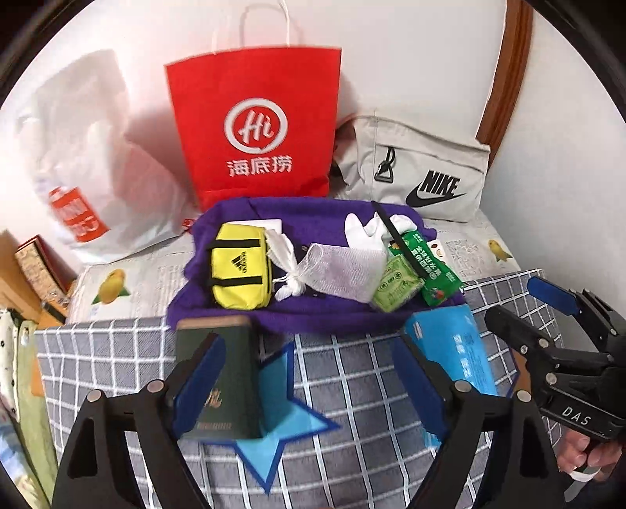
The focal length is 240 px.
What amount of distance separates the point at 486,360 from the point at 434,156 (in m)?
0.337

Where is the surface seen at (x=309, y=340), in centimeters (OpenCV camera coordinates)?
(0.0, 8.0, 27.6)

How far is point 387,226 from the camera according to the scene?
0.322 meters

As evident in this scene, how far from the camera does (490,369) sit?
201mm

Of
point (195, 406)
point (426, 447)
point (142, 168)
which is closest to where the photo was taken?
point (195, 406)

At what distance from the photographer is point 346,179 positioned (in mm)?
415

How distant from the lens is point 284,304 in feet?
0.964

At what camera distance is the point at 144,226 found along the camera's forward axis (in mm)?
293

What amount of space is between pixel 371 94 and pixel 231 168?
0.314 metres

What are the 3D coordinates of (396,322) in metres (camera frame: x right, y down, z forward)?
(0.104, 0.060, 0.268)

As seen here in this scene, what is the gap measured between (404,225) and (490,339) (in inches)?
8.94

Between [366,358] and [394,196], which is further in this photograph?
[394,196]

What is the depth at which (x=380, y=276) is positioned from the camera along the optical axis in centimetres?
29.3

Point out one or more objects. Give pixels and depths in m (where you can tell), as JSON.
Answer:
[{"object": "white mesh bag", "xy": [337, 270]}, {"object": "dark green box", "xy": [223, 378]}, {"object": "blue packet", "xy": [458, 352], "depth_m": 0.212}, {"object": "purple cloth", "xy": [313, 309]}, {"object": "red paper bag", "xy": [254, 129], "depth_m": 0.282}, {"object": "grey Nike bag", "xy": [415, 168], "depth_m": 0.353}]

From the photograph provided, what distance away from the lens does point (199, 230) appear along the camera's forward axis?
31.9cm

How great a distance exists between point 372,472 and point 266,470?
0.113m

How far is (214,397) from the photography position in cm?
17.6

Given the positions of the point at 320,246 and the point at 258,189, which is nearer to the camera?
the point at 320,246
